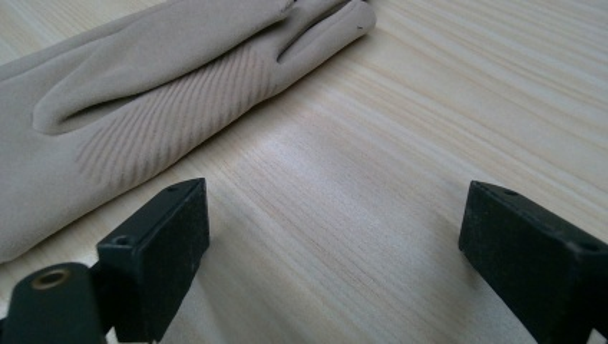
**Question:** Estimate the distance from the camera to the spot at pixel (516, 274).
**Answer:** 0.066m

**Question:** Tell me how far into the scene the spot at pixel (557, 168) sits, measured from the camera.
**Answer:** 0.115m

**Question:** What's the depth to the spot at pixel (539, 102)?
**Answer:** 0.131m

**Question:** Tell me which of the spot at pixel (512, 40) and the spot at pixel (406, 278) is more distant from the lens.
**Answer:** the spot at pixel (512, 40)

**Question:** Measure the spot at pixel (557, 168) to the spot at pixel (516, 274), straight line.
**Answer:** 0.074m

**Question:** camera to the spot at pixel (442, 132) distance pls
**Answer:** 0.124m

**Question:** The spot at pixel (204, 318) — depth?
**Answer:** 0.093m

